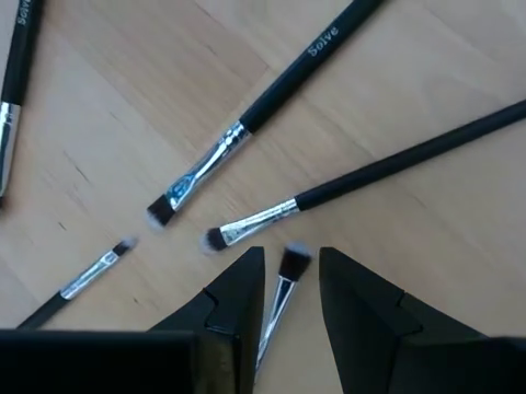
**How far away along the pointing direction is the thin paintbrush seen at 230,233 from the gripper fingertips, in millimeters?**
25 millimeters

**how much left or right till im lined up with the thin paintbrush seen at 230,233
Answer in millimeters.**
20 millimeters to the left

